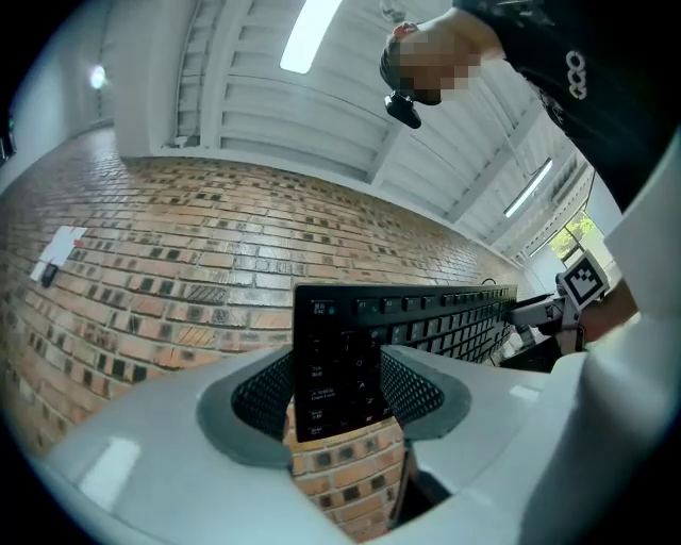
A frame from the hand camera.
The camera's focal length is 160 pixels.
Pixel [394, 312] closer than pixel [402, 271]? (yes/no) Yes.
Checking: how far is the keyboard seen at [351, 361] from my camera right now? 9.1 cm.
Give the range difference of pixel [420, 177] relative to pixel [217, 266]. 119.1 cm.
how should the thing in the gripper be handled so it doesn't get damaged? Support both ends, don't bend or squeeze hard
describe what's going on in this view A gripper with dark mesh-textured fingers is holding one end of a black keyboard, and a second device with a square black-and-white marker is near its other end. A person in a dark top, face pixelated, is at the upper right. Behind are a brick-patterned surface and a white beamed ceiling with strip lights.
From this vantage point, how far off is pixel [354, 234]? 80.7 cm.
